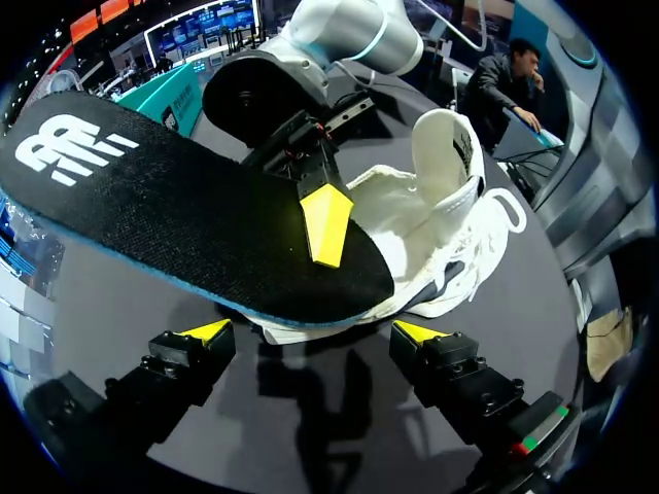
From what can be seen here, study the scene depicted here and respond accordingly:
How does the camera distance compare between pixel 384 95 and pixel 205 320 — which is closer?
pixel 205 320

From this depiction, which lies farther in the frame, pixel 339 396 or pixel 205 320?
pixel 205 320

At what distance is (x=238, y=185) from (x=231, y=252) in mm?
33

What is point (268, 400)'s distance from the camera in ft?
0.496

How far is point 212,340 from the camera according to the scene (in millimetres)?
74

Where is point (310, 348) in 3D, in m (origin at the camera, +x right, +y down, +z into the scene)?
(-0.011, 0.089, 0.177)

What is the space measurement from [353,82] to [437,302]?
1.900ft

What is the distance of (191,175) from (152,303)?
0.679 ft

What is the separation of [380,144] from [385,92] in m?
0.276

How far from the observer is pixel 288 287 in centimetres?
8.9

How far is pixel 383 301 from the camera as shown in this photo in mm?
136

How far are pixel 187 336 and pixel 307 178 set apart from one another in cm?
10.0

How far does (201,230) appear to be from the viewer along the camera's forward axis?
69mm

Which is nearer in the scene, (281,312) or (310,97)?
(281,312)

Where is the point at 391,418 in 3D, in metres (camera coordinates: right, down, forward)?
(0.061, 0.153, 0.142)

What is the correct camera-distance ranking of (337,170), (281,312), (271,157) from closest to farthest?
(281,312), (337,170), (271,157)

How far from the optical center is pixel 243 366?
16.6 centimetres

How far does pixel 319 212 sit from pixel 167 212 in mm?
72

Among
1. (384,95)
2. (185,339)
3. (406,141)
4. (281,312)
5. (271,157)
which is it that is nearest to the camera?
(185,339)

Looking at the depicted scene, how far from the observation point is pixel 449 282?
0.518ft

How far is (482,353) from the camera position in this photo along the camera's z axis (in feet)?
0.535

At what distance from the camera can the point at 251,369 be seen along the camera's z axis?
16.5 centimetres

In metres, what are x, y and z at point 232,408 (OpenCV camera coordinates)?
(-0.082, 0.147, 0.145)
